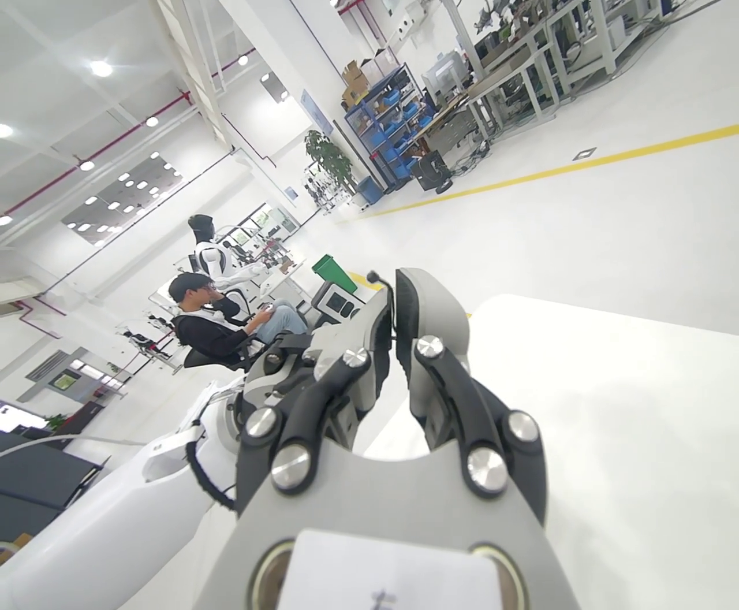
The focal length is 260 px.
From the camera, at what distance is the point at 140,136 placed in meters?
5.316

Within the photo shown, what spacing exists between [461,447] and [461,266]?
1.972m

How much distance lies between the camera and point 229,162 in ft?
19.371

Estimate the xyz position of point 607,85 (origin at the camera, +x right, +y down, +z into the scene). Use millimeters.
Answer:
(2150, -1984, 2558)

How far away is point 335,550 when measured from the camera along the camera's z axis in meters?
0.044

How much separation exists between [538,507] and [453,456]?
0.78 inches

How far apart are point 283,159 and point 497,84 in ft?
16.306

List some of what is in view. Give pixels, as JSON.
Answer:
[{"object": "zip tie", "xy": [373, 279]}]

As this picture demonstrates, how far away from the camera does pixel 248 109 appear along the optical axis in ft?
19.115

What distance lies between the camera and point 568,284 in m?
1.272

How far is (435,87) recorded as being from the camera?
349.6 centimetres

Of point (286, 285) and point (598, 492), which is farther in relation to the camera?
point (286, 285)

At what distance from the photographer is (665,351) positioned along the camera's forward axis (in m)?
0.293

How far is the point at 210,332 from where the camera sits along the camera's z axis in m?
1.756

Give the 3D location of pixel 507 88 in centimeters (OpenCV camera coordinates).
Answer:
(159.1, -269.9, 352.0)

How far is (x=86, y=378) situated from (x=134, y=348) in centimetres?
78.3

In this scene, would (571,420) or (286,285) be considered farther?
(286,285)

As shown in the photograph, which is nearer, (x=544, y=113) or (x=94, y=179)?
(x=544, y=113)
